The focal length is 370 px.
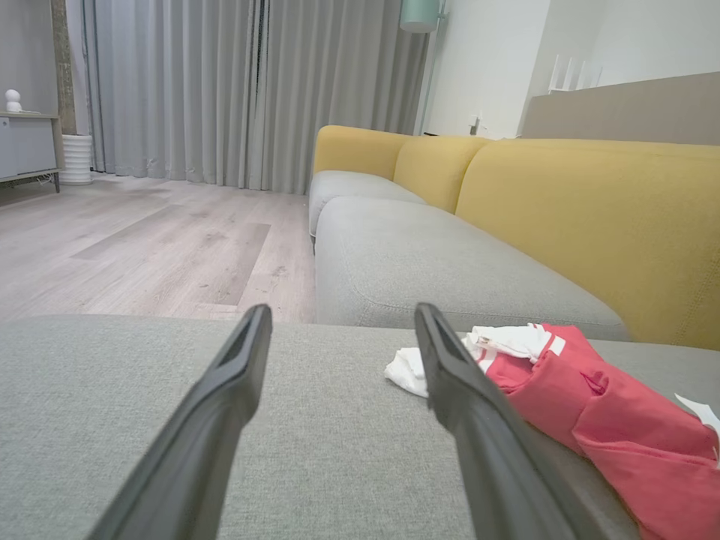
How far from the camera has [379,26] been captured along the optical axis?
10.587 ft

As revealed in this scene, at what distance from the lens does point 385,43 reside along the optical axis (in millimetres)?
3280

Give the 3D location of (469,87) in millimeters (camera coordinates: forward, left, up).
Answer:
(2390, -687, 1153)

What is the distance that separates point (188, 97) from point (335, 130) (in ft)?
4.882

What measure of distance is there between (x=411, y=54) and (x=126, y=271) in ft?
10.091

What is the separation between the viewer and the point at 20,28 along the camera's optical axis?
2.192 metres

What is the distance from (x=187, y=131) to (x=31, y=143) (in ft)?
4.575

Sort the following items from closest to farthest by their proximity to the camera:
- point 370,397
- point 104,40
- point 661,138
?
point 370,397, point 661,138, point 104,40

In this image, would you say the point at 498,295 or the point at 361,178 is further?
the point at 361,178

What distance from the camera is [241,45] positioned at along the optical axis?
10.247 ft

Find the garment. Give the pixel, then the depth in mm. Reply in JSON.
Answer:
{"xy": [580, 405], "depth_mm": 247}

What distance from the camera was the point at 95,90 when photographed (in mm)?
3020

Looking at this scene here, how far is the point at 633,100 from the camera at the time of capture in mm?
1214

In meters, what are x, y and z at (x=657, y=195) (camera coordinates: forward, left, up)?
(0.754, -0.595, 0.149)

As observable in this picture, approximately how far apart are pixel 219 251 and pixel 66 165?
1.778 m

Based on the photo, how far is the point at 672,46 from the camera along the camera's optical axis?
4.426ft

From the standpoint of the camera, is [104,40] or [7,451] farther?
[104,40]

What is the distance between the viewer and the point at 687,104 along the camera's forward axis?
103.5cm
